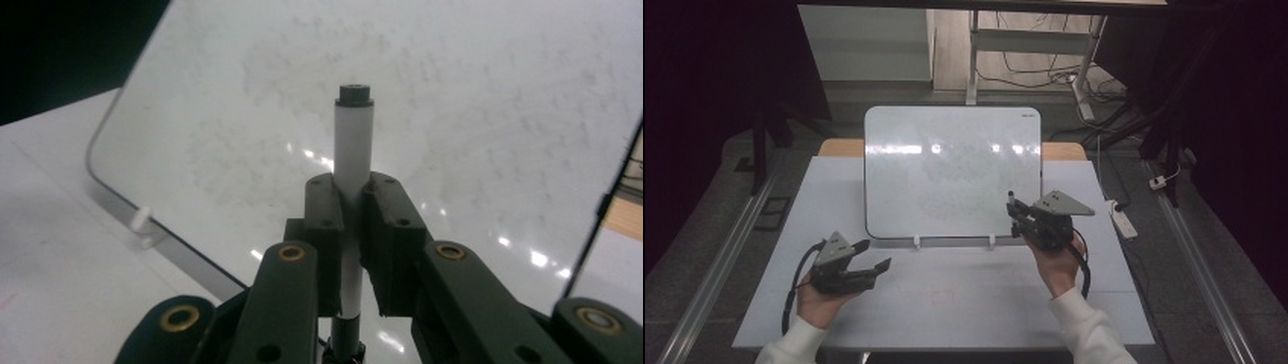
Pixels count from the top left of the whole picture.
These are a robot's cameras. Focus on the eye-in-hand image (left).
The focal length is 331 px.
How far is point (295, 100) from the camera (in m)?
0.26
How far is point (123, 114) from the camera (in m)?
0.32
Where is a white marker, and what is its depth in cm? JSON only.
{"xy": [354, 152], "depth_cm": 9.0}
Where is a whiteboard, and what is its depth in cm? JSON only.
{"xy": [469, 114], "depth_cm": 20.6}
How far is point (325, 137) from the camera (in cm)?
23.8
